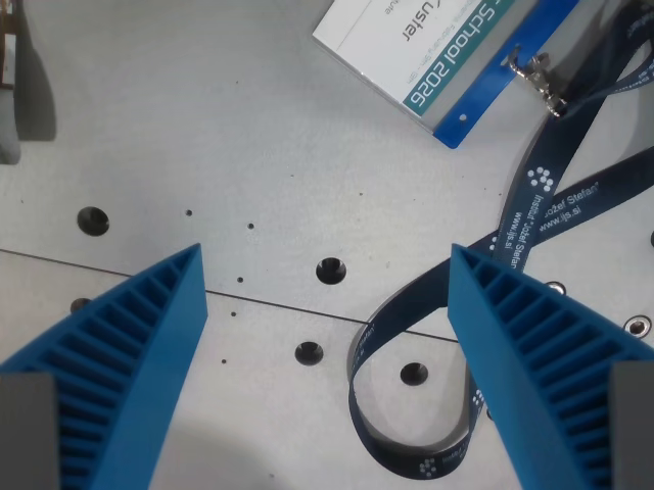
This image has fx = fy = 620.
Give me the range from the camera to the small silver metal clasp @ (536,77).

approx. 32.1 cm

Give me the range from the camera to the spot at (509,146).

approx. 33.9 cm

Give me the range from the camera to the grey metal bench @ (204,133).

approx. 33.5 cm

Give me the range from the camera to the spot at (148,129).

approx. 33.4 cm

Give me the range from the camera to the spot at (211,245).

approx. 36.3 cm

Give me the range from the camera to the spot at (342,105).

approx. 32.9 cm

